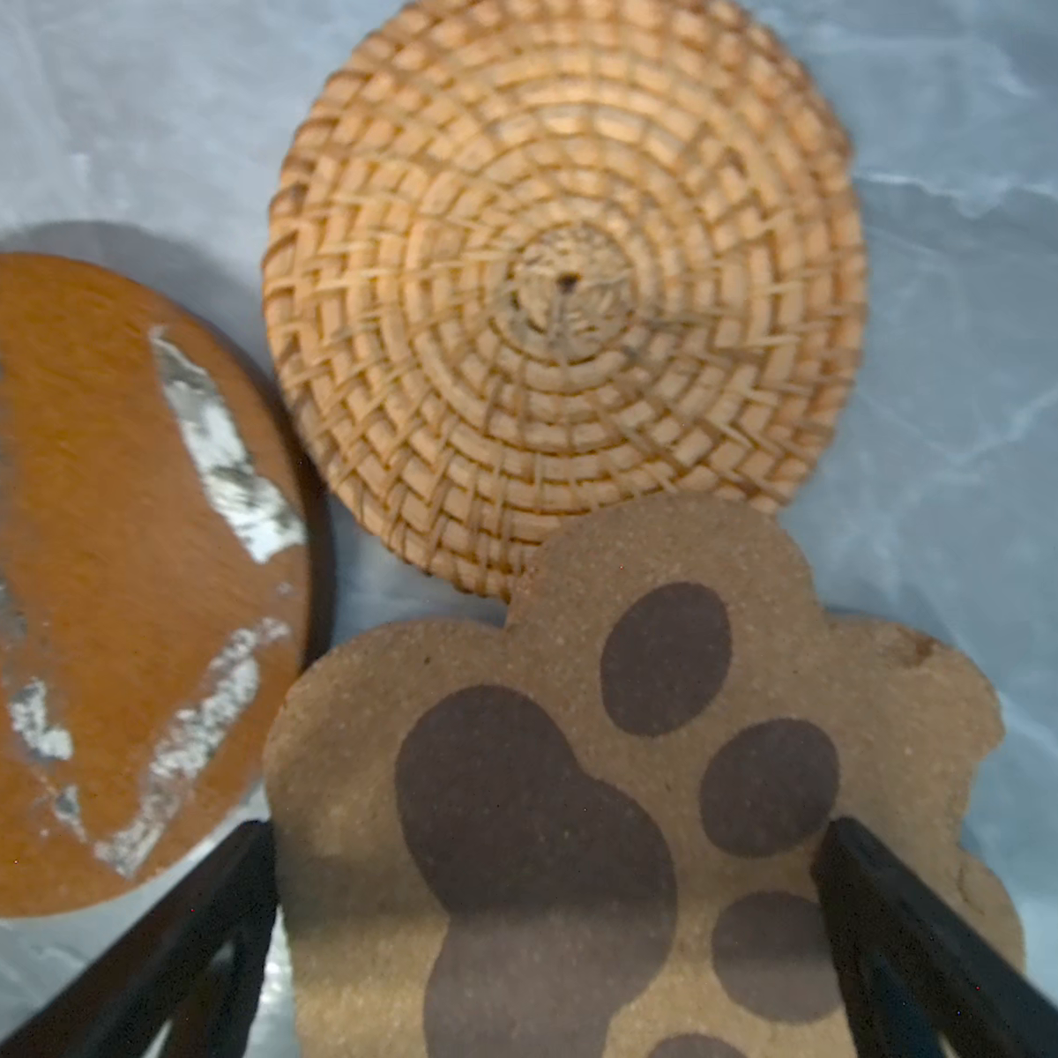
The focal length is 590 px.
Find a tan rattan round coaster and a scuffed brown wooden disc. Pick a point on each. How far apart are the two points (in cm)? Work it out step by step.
Tan rattan round coaster: pixel (569, 251), depth ≈ 10.6 cm
Scuffed brown wooden disc: pixel (22, 567), depth ≈ 10.4 cm
Difference across the image ≈ 10.9 cm
Depth difference = 10.6 − 10.4 = 0.2 cm
Distance = √(difference across the image² + depth difference²) = √(10.9² + 0.2²) = 10.9 cm
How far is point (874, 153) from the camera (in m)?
0.108
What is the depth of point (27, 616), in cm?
10.4
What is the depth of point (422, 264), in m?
0.107
